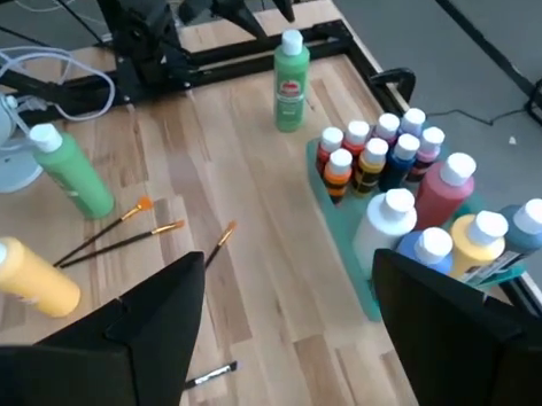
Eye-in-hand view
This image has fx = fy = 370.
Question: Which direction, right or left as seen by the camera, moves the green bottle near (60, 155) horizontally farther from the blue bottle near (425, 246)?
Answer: left

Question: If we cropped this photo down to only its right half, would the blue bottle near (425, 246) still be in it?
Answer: yes

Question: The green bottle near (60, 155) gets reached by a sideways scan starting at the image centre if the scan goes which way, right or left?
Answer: left

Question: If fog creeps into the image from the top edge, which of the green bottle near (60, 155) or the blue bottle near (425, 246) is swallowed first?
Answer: the green bottle

